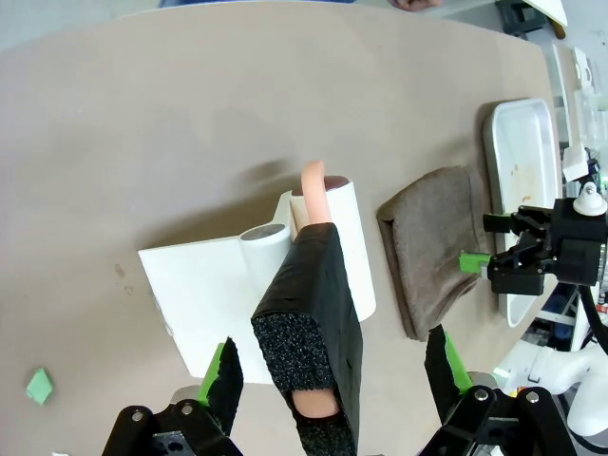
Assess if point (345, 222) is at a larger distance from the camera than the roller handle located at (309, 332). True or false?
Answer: true
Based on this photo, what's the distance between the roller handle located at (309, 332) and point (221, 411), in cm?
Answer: Measured in 3D, the distance from the roller handle located at (309, 332) to point (221, 411) is 4.0 centimetres.
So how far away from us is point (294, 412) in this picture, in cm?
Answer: The camera is separated from point (294, 412) by 11.4 centimetres.
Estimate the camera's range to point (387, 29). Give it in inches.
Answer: The camera is separated from point (387, 29) by 12.2 inches.
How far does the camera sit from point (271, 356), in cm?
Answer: Point (271, 356) has a depth from the camera of 10.4 centimetres.
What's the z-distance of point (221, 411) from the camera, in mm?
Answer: From the viewpoint of this photo, point (221, 411) is 100 millimetres away.
